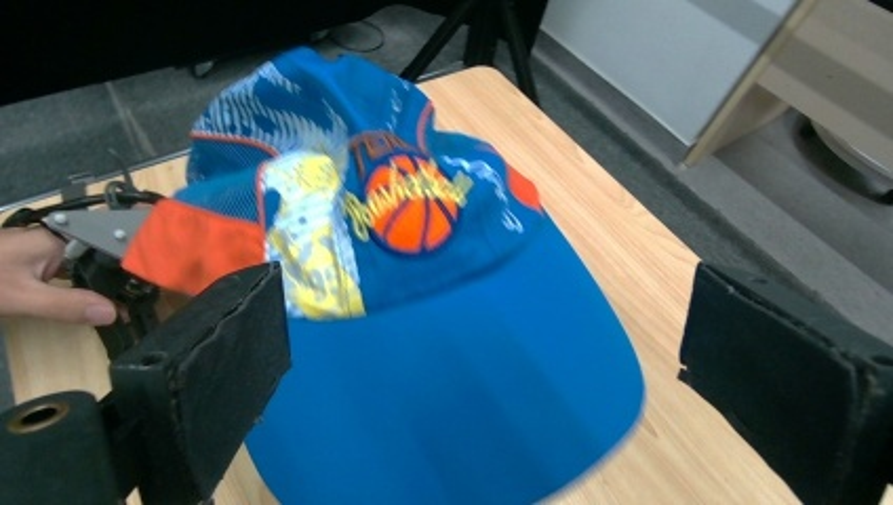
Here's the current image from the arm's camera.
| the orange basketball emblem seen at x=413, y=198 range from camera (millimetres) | 150 |
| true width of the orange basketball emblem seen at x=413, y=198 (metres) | 0.032 |
